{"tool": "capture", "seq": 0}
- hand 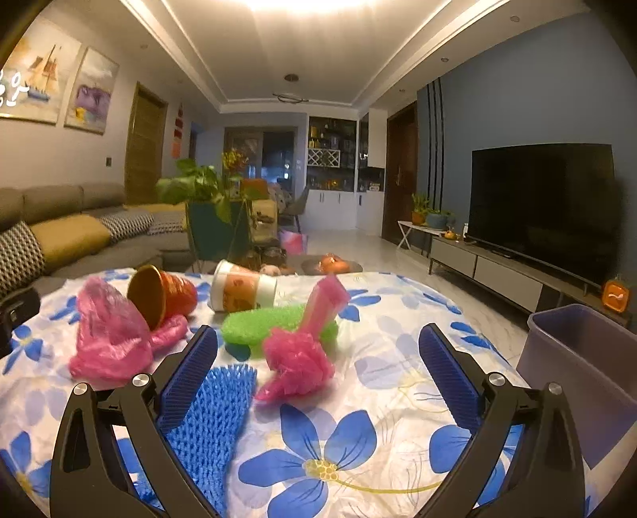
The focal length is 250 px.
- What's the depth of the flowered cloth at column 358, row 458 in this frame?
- About 12.6 centimetres
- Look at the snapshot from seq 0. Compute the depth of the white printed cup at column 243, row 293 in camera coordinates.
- About 30.8 centimetres
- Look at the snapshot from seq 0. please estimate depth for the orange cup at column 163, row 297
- About 23.1 centimetres
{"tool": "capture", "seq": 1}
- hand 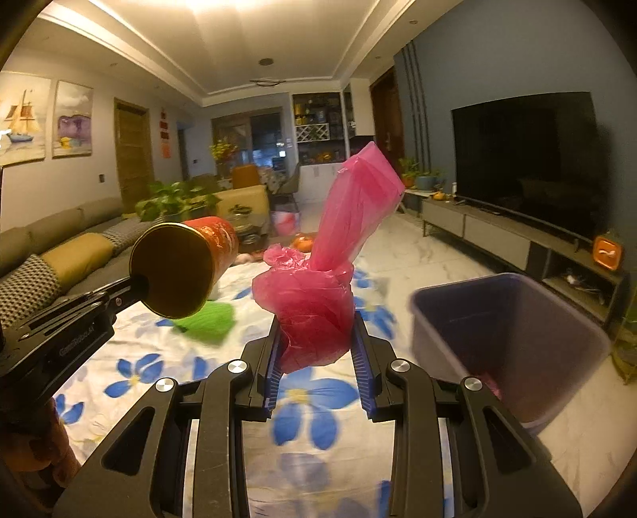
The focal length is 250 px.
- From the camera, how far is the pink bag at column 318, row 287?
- About 11.2 centimetres
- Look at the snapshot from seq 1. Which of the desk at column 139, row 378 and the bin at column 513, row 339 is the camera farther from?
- The bin
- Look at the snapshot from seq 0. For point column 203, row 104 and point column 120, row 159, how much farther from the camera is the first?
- About 168.1 centimetres
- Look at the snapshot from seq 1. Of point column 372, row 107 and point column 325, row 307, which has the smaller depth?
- Point column 325, row 307
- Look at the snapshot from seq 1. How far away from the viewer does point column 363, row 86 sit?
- About 374.4 centimetres
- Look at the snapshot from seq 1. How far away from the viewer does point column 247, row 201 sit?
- About 218.9 centimetres
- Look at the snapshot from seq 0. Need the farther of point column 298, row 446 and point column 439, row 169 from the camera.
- Point column 439, row 169
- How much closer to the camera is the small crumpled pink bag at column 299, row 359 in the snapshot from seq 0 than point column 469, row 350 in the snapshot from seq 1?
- 16.5 centimetres
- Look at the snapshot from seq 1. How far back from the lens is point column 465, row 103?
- About 166.7 centimetres
